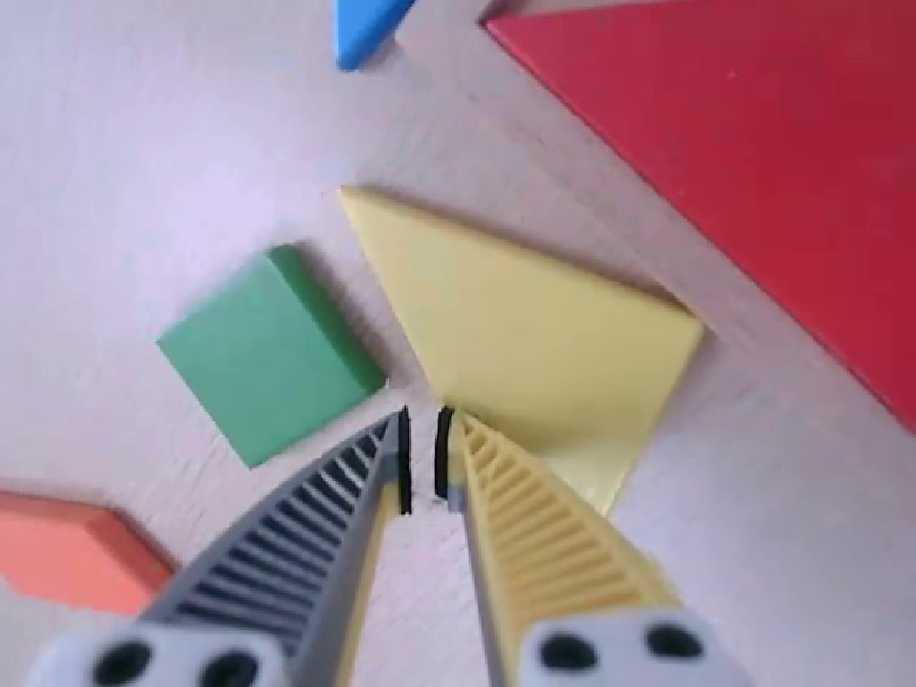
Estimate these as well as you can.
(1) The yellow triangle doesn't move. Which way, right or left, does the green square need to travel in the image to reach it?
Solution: Right
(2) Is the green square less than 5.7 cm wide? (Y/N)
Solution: Y
